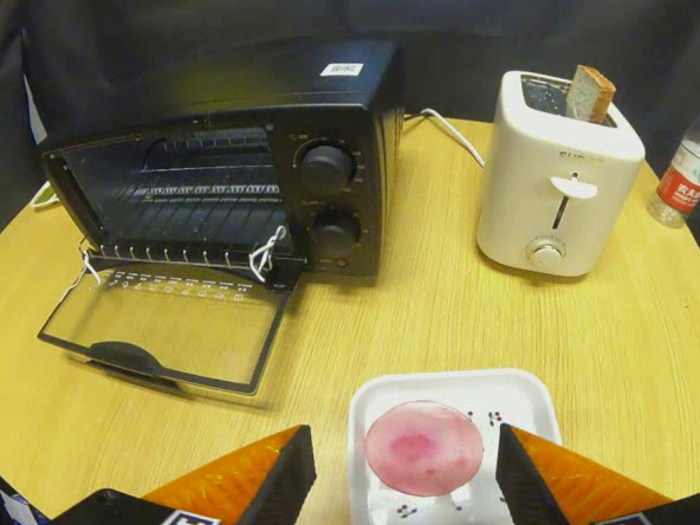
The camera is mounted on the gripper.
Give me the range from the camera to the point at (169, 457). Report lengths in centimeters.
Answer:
I'd estimate 23.5 centimeters.
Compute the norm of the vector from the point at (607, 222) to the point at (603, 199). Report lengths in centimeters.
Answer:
roughly 3.4 centimeters
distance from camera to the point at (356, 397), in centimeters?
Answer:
Maybe 25.3 centimeters.
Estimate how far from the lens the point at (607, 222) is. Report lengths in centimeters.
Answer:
That's 27.8 centimeters.
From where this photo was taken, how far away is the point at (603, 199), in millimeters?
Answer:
It's about 258 millimeters away.
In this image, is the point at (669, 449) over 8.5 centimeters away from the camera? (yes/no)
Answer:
yes
